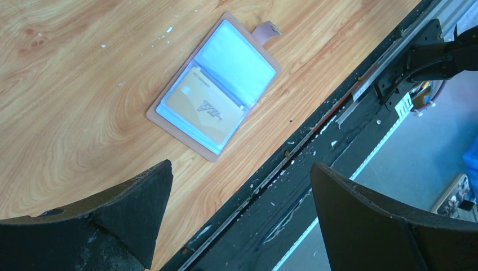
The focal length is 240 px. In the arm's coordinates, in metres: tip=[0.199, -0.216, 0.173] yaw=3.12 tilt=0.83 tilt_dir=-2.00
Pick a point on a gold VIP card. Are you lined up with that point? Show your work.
Gold VIP card: pixel (198, 101)
Going straight down, the gripper lands at: (187, 134)
Offset right in the picture: about 0.011 m
Offset up in the picture: about 0.039 m
Picture right, in the arm's axes = (cos(yaw), sin(yaw)) = (cos(3.12), sin(3.12)) = (-1.000, 0.022)
Picture up, in the arm's axes = (-sin(yaw), cos(yaw)) = (-0.022, -1.000)
Move = offset right * picture right + offset up * picture up = 0.011 * (-1.000, 0.022) + 0.039 * (-0.022, -1.000) = (-0.012, -0.039) m
New position = tip + move = (0.199, -0.216) + (-0.012, -0.039) = (0.187, -0.255) m
Length of the move = sqrt((-0.012)^2 + (-0.039)^2) = 0.041 m
Lined up (within 0.02 m)? 0.041 >= 0.02, so no
